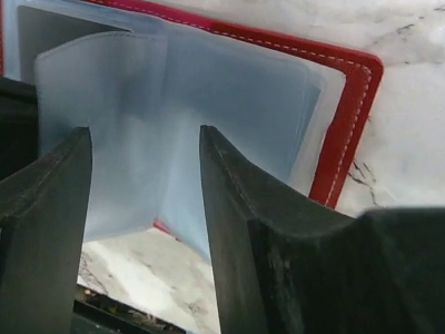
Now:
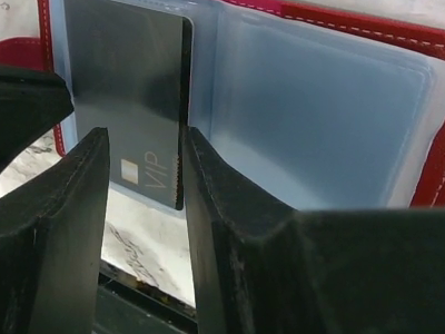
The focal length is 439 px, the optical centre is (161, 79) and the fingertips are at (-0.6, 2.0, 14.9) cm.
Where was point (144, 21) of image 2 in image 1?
[92, 34]
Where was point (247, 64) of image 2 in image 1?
[183, 71]
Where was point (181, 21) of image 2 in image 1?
[126, 34]
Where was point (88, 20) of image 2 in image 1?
[40, 32]
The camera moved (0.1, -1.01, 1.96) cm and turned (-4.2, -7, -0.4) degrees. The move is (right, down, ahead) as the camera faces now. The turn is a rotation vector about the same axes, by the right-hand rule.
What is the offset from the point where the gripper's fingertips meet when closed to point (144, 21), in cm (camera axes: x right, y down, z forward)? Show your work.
In image 1: (92, 34)
Lens distortion: small
Without the rotation = (92, 34) rotated by (4.2, 7, 0.4) degrees = (146, 2)
Shift in y = 2 - 21 = -19 px
Pixels from centre = 2 - 79 = -77 px
Depth = (focal length * move down - pixels from centre * move ahead) / shift = (439 * (-1.01) - (-77) * 1.96) / (-19) = (-443.39 - (-150.92)) / (-19) = -292.47 / (-19) = 15.4 cm
Right of the camera = (x - centre x) * depth / focal length = (144 - 161) * 15.4 / 439 = -0.6 cm
Down from the camera = (y - centre y) * depth / focal length = (21 - 79) * 15.4 / 439 = -2.0 cm
Offset = (right, down, depth) - fingertips = (-0.6, -2.0, 15.4) - (-0.6, 2.0, 14.9) = (0.0, -4.0, 0.5) cm
Would closing now pinch that exact spot? no
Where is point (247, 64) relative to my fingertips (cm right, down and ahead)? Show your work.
In image 1: (183, 71)
Lens distortion: small
Without the rotation = (183, 71) rotated by (4.2, 7, 0.4) degrees = (238, 39)
Shift in y = 39 - 64 = -25 px
Pixels from centre = 39 - 79 = -40 px
Depth = (focal length * move down - pixels from centre * move ahead) / shift = (439 * (-1.01) - (-40) * 1.96) / (-25) = (-443.39 - (-78.4)) / (-25) = -364.99 / (-25) = 14.6 cm
Right of the camera = (x - centre x) * depth / focal length = (247 - 161) * 14.6 / 439 = 2.9 cm
Down from the camera = (y - centre y) * depth / focal length = (64 - 79) * 14.6 / 439 = -0.5 cm
Offset = (right, down, depth) - fingertips = (2.9, -0.5, 14.6) - (-0.6, 2.0, 14.9) = (3.5, -2.5, -0.3) cm
Would closing now pinch that exact spot? no
